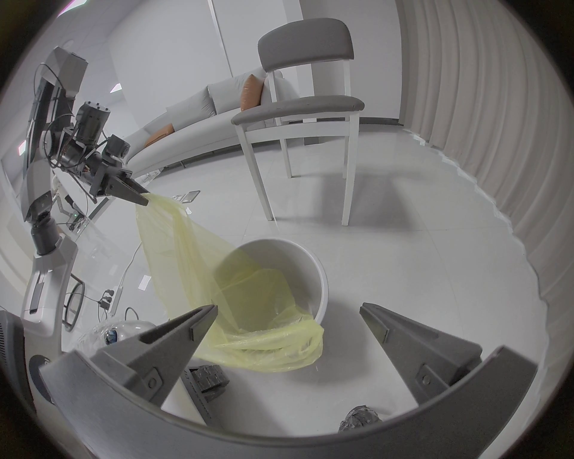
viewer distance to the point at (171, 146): 1299 millimetres
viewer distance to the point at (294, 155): 1156 millimetres
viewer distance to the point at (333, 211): 670 millimetres
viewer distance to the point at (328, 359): 320 millimetres
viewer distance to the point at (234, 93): 1261 millimetres
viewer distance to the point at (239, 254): 325 millimetres
